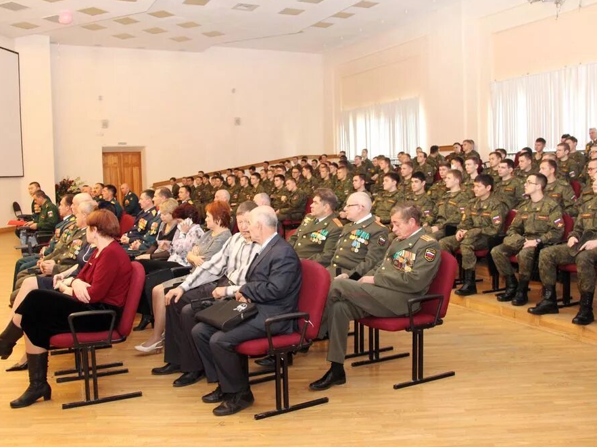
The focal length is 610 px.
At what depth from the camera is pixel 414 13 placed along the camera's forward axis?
1388 centimetres

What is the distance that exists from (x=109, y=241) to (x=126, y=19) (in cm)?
1107

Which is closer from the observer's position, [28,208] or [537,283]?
[537,283]

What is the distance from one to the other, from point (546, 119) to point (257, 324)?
9.64 m

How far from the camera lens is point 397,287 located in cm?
390

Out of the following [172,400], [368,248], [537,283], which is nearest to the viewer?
[172,400]

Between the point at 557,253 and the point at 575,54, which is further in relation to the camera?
the point at 575,54

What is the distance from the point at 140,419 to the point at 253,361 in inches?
46.8

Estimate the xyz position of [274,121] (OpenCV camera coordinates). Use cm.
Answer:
(-74, -311, 1863)

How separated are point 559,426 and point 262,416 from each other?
1563 millimetres

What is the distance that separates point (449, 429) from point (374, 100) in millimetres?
13886

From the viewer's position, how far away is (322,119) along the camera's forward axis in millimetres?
19103

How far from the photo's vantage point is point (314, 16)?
14064 millimetres

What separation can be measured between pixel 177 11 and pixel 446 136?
6437mm

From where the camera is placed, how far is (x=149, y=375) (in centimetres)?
420

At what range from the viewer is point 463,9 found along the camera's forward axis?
12.7 metres

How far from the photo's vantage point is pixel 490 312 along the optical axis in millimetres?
5612

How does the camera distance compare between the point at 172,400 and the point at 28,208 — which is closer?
the point at 172,400

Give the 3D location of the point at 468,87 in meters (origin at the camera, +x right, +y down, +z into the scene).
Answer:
(3.57, -2.86, 12.91)

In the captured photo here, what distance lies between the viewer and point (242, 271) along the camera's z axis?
12.9ft

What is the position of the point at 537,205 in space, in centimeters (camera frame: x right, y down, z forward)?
(213, -16, 551)

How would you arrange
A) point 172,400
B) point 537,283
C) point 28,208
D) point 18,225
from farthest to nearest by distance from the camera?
point 28,208 > point 18,225 > point 537,283 > point 172,400

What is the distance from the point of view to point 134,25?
1420 cm
